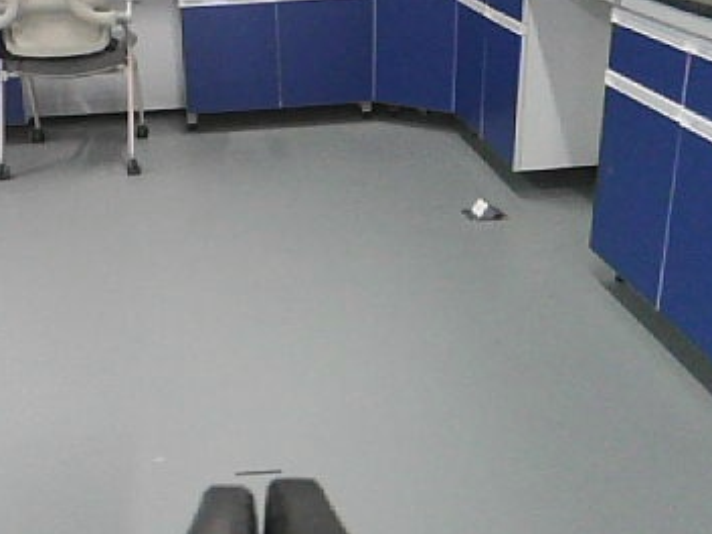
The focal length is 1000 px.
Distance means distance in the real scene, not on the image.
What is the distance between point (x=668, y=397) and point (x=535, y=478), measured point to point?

Around 1.4 feet

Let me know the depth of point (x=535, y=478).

Around 6.0 feet

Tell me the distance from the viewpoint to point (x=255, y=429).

Around 6.5 feet

